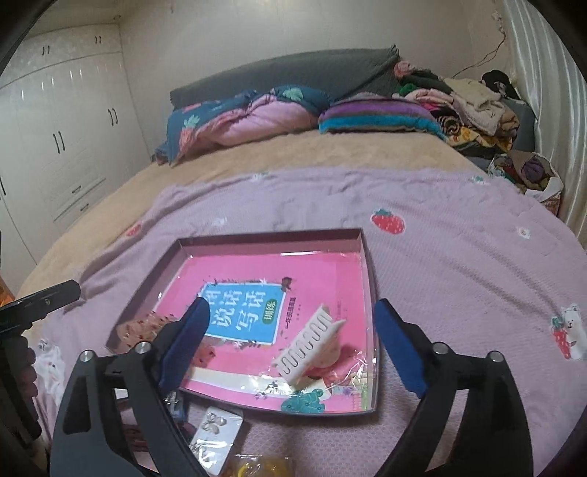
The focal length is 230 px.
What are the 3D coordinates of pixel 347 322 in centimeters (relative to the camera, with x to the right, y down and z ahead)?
(5.9, 8.6, 22.2)

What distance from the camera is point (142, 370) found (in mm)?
53

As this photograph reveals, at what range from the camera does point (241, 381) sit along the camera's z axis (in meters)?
0.185

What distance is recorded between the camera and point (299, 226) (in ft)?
1.228

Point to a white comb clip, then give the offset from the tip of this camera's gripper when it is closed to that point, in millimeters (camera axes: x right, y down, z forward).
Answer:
(312, 345), offset (16, 50, 44)

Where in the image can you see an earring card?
(217,429)

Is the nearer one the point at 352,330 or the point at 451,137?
the point at 352,330

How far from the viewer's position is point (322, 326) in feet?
0.607

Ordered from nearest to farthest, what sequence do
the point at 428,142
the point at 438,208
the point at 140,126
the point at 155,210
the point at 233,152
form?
the point at 438,208 → the point at 155,210 → the point at 428,142 → the point at 233,152 → the point at 140,126

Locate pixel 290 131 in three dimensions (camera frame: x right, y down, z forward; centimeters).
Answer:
(-0.7, -60.4, 114.5)

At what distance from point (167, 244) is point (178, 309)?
0.561 ft

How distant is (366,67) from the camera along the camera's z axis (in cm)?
136.2

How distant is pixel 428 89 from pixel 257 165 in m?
1.314

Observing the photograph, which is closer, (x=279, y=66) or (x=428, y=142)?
(x=428, y=142)

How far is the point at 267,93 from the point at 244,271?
1.225m

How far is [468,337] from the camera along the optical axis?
162mm

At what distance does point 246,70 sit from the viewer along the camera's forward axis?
5.085 feet

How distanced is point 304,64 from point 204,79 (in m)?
0.966

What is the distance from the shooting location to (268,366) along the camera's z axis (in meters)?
0.196

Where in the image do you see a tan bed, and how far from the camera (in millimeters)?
[294,154], 765 millimeters
